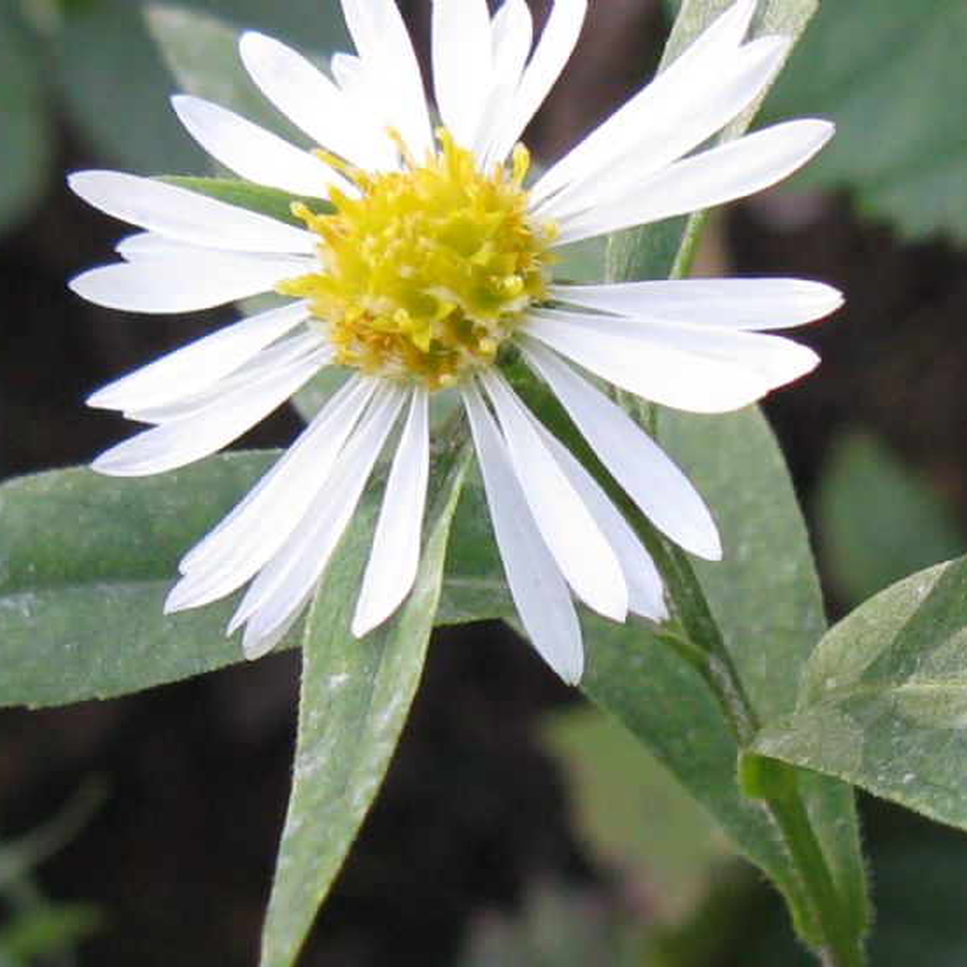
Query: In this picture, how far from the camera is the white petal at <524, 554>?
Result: Close to 10.4 cm.
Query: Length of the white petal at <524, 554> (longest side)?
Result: Estimated 1.1 cm.
